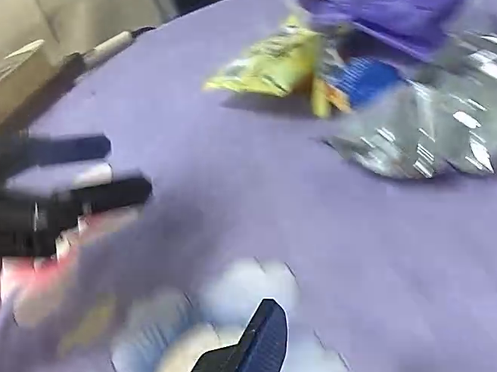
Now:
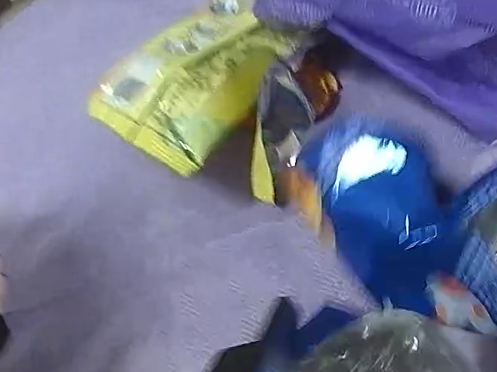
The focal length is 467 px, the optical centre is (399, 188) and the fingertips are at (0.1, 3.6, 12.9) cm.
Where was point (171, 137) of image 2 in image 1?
[269, 82]
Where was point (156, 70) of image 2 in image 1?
[252, 60]
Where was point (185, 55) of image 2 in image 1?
[269, 53]
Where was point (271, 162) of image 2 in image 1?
[326, 94]
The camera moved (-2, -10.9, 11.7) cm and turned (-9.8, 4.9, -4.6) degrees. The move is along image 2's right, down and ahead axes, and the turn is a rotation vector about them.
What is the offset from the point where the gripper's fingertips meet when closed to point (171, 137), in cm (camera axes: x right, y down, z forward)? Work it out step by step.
Same point in image 1: (269, 82)
Lens distortion: large, but it mostly cancels out here
Corrected for the turn = (269, 82) rotated by (9.8, -4.9, 4.6) degrees = (229, -24)
Disparity in y = -24 - 137 = -161 px
Pixels from centre = -24 - 188 = -212 px
Depth = (focal length * move down - pixels from centre * move ahead) / disparity = (467 * (-10.9) - (-212) * 11.7) / (-161) = (-5090.3 - (-2480.4)) / (-161) = -2609.9 / (-161) = 16.2 cm
Right of the camera ≈ -8.7 cm
Down from the camera ≈ -1.9 cm
From the fingertips = (right, down, depth) - fingertips = (-8.7, -1.9, 16.2) - (0.1, 3.6, 12.9) = (-8.8, -5.5, 3.3) cm
Between the fingers? no
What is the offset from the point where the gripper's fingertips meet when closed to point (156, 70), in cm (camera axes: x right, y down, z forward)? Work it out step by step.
Same point in image 1: (252, 60)
Lens distortion: large, but it mostly cancels out here
Corrected for the turn = (252, 60) rotated by (9.8, -4.9, 4.6) degrees = (210, -51)
Disparity in y = -51 - 70 = -121 px
Pixels from centre = -51 - 188 = -239 px
Depth = (focal length * move down - pixels from centre * move ahead) / disparity = (467 * (-10.9) - (-239) * 11.7) / (-121) = (-5090.3 - (-2796.3)) / (-121) = -2294 / (-121) = 19.0 cm
Right of the camera ≈ -11.3 cm
Down from the camera ≈ -5.4 cm
From the fingertips = (right, down, depth) - fingertips = (-11.3, -5.4, 19.0) - (0.1, 3.6, 12.9) = (-11.4, -9.0, 6.1) cm
Between the fingers? no
